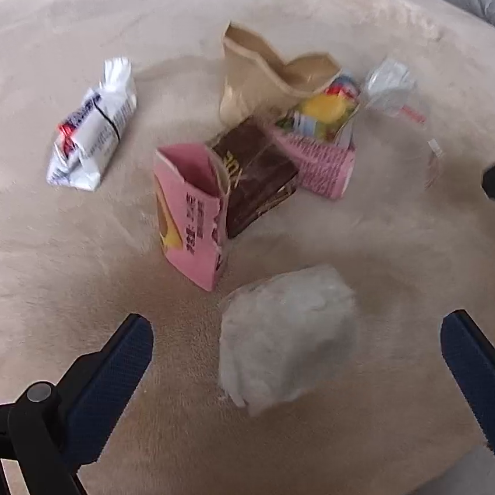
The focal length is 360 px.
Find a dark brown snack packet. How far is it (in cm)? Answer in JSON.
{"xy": [255, 174], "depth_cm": 19.2}
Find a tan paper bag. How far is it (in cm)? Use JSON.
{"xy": [273, 73], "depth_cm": 18.9}
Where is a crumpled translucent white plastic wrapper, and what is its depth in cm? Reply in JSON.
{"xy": [285, 337], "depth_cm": 13.2}
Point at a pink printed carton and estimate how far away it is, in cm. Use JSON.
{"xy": [192, 213], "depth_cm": 14.2}
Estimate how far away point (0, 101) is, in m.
0.220
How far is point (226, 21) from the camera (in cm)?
39.4
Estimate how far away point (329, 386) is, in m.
0.150
